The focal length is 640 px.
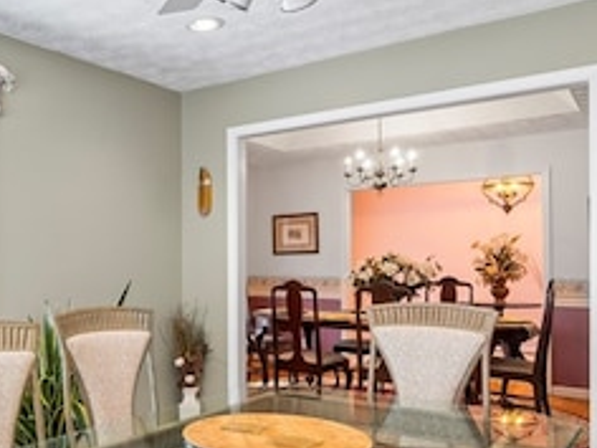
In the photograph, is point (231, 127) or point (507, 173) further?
point (507, 173)

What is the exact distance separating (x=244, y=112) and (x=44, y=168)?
5.02ft

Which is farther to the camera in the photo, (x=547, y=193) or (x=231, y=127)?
(x=547, y=193)

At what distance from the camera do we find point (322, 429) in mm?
1971

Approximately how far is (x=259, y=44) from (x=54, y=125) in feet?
4.15

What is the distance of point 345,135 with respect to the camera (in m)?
6.96

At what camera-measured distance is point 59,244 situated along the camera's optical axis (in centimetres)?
349

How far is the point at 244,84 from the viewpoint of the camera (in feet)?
14.7

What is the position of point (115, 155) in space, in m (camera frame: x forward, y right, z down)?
(3.98, -1.20, -0.45)

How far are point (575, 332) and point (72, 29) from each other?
580 centimetres

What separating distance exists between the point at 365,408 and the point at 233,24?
6.58 feet

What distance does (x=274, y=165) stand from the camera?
8444 millimetres

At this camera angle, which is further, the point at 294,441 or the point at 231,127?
the point at 231,127

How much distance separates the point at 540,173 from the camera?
7565mm

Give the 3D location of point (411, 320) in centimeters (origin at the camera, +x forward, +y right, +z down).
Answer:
(298, 42, 42)

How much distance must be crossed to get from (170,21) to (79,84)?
2.78 ft

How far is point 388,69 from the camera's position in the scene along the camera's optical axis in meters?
4.02

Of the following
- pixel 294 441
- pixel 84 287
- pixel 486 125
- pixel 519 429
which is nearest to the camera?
pixel 294 441

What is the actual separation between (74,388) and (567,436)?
6.04 ft

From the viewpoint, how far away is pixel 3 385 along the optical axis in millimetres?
1892

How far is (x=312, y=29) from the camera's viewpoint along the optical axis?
11.8ft

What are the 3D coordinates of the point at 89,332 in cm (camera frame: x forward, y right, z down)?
(233, -81, 42)

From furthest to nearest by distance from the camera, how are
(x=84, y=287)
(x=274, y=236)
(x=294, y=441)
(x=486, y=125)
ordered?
(x=274, y=236) → (x=486, y=125) → (x=84, y=287) → (x=294, y=441)
